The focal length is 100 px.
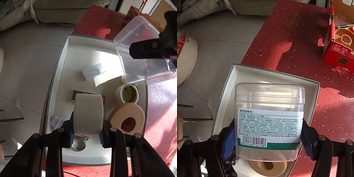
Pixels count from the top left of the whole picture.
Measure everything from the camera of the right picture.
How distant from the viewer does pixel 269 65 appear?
256 millimetres

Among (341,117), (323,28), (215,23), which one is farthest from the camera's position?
(215,23)

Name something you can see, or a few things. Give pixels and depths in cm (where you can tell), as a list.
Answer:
- red speckled table [341, 110]: 18.6 cm
- clear plastic container [269, 120]

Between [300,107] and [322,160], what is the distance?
0.165ft

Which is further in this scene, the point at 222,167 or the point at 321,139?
the point at 321,139

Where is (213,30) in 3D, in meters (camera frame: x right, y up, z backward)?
(-0.811, 0.905, -1.229)

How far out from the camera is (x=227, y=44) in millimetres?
1060

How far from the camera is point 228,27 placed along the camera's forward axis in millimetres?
1145

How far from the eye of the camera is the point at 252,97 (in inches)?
3.46

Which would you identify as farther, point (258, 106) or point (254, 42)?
point (254, 42)

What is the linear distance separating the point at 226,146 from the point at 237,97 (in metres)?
0.04

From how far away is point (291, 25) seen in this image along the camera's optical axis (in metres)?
0.27

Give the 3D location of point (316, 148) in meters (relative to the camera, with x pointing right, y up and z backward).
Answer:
(0.040, -0.047, -0.061)

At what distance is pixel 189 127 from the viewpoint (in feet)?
3.14

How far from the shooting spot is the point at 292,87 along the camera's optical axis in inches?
3.45

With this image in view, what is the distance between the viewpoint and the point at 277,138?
0.08 metres

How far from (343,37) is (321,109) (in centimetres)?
21.6

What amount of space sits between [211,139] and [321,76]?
0.25 m
